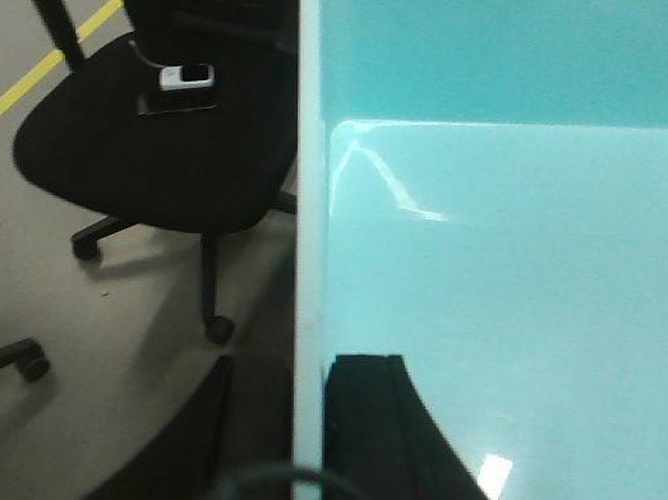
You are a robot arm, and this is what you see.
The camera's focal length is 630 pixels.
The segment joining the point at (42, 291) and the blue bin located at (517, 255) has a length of 1424 millimeters.
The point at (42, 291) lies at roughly 1435 millimeters from the camera.
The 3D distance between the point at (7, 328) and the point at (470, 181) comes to 1408 millimeters.
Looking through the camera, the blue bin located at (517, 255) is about 217 millimeters away.
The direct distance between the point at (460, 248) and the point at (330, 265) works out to 46 millimeters.
